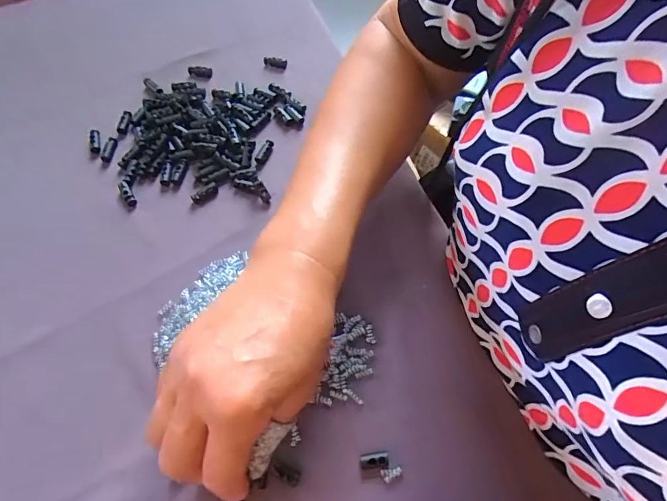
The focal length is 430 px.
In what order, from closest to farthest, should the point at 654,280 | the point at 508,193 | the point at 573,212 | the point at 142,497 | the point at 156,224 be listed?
1. the point at 654,280
2. the point at 573,212
3. the point at 508,193
4. the point at 142,497
5. the point at 156,224

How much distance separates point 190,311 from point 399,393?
0.164 meters

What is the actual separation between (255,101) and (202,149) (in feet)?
0.252

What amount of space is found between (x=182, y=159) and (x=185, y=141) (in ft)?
0.062

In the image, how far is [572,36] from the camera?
19.0 centimetres

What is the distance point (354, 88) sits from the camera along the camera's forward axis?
0.959 feet

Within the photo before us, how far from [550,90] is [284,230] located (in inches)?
5.98

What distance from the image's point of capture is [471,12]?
0.251 metres

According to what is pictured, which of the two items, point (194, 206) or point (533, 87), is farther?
point (194, 206)

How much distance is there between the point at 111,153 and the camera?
405 millimetres

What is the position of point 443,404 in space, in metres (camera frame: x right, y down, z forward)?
(0.076, 0.107, 0.297)

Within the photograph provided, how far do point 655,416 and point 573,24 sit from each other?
16.6 cm

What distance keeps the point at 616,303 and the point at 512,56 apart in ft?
0.419

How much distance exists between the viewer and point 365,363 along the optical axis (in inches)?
12.18

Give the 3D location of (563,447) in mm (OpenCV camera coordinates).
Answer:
(138, 119, 259)

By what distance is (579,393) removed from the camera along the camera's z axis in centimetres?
20.1

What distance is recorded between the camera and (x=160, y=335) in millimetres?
320

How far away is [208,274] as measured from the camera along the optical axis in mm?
340

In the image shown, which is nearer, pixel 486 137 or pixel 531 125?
pixel 531 125

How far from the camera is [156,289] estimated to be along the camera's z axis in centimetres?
34.4

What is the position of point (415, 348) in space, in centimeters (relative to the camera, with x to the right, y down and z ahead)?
(6.0, 7.2, 31.3)

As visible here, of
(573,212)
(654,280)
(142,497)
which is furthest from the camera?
(142,497)
